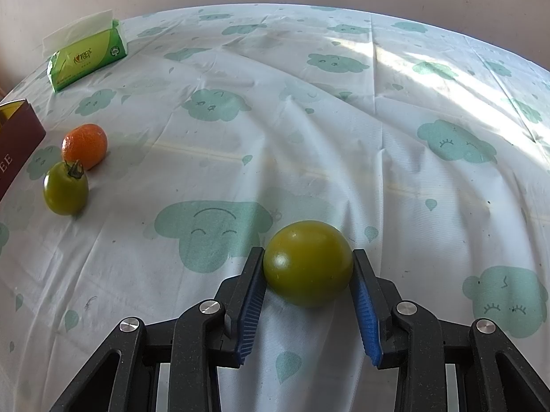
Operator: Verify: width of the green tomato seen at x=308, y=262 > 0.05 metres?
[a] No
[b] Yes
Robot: a
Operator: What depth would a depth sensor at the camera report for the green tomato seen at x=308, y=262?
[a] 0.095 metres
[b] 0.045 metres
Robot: a
